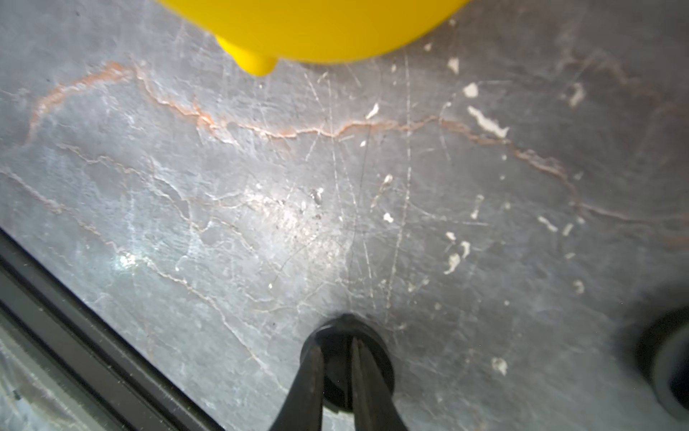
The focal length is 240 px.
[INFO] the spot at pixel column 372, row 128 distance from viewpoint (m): 0.08
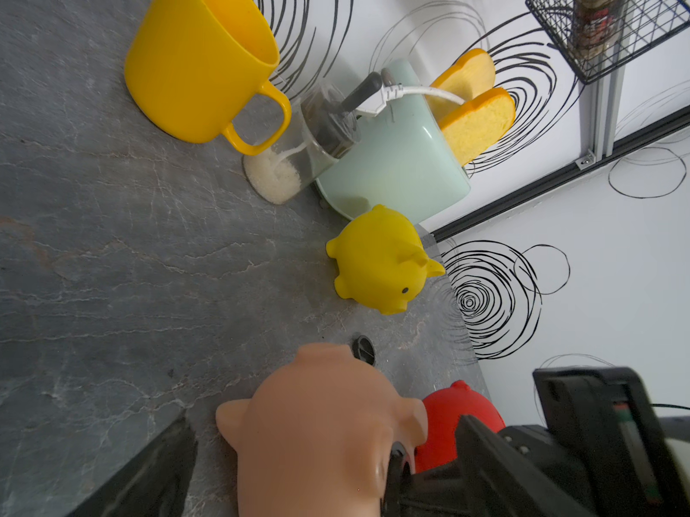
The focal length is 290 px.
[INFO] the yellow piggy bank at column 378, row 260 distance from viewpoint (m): 0.32
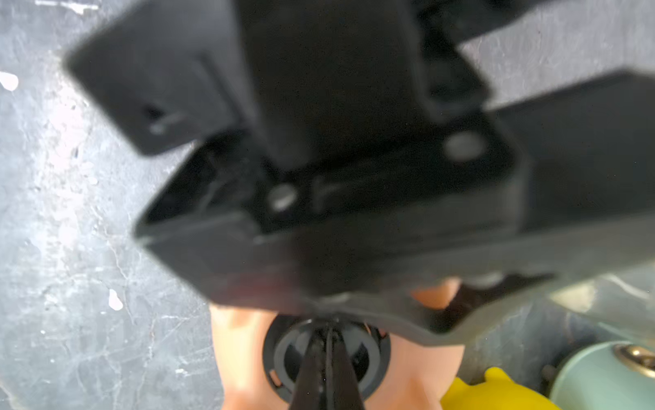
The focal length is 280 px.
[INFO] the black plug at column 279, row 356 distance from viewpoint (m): 0.09
